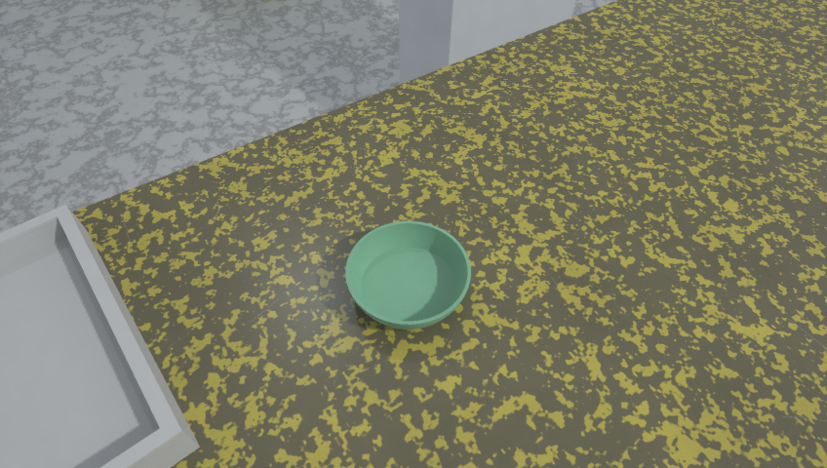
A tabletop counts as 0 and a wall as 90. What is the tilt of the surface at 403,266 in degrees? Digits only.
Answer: 0
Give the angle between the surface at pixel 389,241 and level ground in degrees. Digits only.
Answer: 67
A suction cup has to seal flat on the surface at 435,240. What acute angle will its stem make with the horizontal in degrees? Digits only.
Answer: 20
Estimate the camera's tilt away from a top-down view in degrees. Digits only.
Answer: 39
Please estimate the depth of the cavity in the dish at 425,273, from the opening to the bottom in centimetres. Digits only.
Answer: 1.5
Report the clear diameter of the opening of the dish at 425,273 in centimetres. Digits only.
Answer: 6.0
